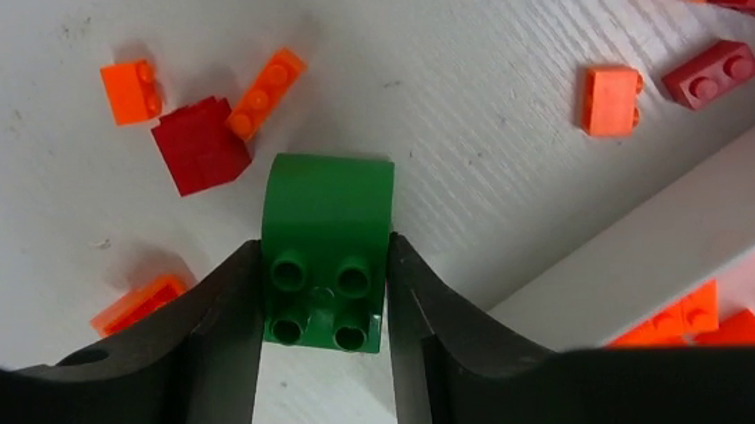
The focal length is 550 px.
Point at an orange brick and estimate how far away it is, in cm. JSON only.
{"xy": [283, 69], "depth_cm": 13.3}
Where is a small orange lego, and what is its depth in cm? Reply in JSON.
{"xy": [610, 115], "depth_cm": 12.9}
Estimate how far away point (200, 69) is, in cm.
14.4
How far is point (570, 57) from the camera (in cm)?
13.3
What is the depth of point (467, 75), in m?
0.137
